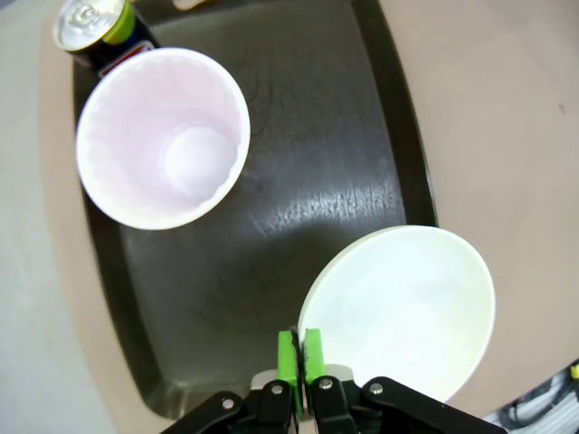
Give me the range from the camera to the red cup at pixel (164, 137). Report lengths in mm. The red cup at pixel (164, 137) is at a depth of 254 mm.
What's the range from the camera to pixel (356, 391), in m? In this image, the depth of pixel (356, 391) is roughly 0.090 m.
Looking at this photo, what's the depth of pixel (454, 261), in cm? The distance from the camera to pixel (454, 261) is 14.6 cm.
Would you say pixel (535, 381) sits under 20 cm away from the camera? Nope.
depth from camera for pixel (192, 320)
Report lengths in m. Pixel (192, 320) is at a depth of 0.268 m.
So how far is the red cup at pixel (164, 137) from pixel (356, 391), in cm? The direct distance between the red cup at pixel (164, 137) and pixel (356, 391) works out to 23.8 cm.
